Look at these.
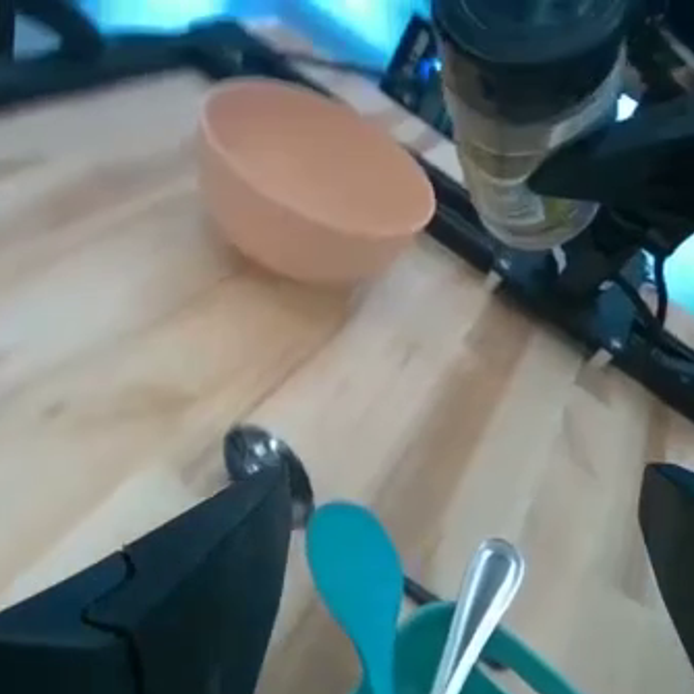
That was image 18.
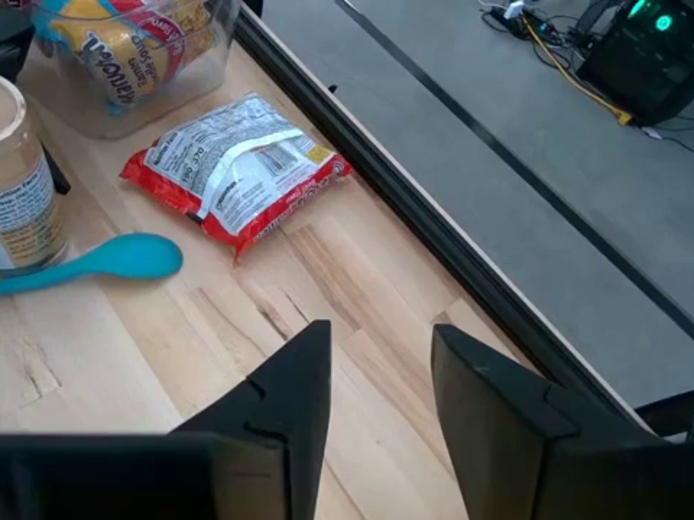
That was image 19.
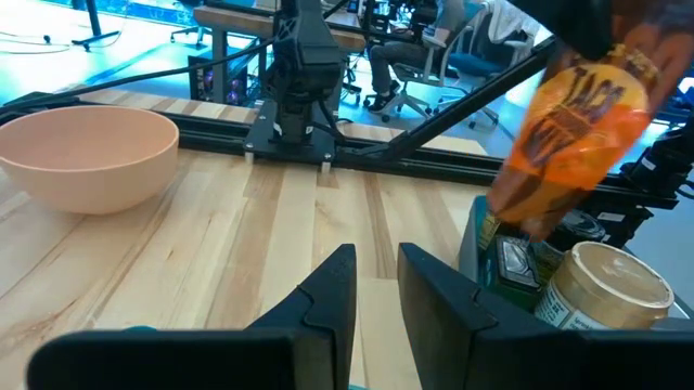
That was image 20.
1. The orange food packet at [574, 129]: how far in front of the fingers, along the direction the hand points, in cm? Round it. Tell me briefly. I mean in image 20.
That'd be 10 centimetres.
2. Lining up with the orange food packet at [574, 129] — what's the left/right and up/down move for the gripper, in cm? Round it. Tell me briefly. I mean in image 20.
Adjust 11 centimetres to the right and 3 centimetres up.
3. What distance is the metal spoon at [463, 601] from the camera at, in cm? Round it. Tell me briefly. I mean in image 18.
It's about 25 centimetres away.
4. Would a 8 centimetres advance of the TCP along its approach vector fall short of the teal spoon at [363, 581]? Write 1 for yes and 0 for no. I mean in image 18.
1
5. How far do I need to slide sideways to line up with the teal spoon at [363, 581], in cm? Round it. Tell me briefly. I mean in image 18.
It comes to 3 centimetres to the left.
